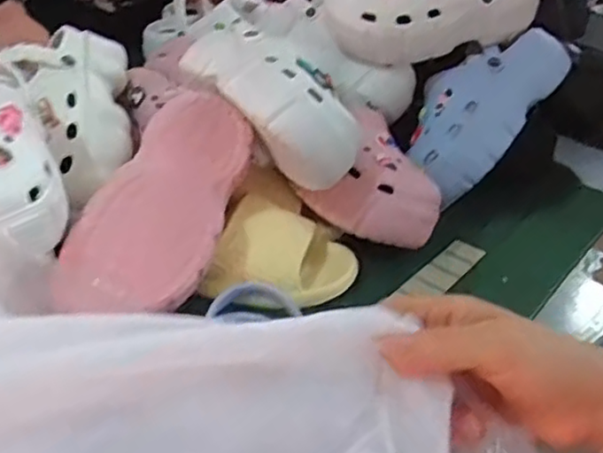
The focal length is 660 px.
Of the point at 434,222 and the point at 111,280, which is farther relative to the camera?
the point at 434,222

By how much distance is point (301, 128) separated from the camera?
617mm

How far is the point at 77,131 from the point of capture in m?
0.691

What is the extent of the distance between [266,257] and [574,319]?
1.325 feet

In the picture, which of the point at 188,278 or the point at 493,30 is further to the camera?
the point at 493,30

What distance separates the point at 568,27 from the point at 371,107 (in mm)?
489

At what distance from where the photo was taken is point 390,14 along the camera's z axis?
0.725 metres

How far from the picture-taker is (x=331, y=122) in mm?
619

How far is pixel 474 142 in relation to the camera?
2.461 ft

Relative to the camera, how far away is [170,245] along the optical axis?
0.582m

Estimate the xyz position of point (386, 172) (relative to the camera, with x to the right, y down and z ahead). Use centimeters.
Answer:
(9.1, -5.8, 70.0)

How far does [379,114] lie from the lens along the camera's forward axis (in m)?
0.758

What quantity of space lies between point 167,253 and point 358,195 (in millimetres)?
216

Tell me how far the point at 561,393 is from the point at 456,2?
55.3cm

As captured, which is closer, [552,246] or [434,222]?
[434,222]

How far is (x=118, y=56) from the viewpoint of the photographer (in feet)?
2.618

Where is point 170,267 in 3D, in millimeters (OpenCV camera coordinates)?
(-112, 35, 578)

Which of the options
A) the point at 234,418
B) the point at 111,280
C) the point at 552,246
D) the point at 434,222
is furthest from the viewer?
the point at 552,246

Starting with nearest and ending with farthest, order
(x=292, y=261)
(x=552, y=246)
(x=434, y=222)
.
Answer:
(x=292, y=261) < (x=434, y=222) < (x=552, y=246)

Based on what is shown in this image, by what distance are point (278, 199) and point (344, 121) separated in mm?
169

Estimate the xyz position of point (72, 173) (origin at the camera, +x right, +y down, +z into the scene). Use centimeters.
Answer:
(-22.8, -5.3, 67.1)

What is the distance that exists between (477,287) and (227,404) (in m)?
0.699

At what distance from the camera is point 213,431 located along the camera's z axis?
0.818ft
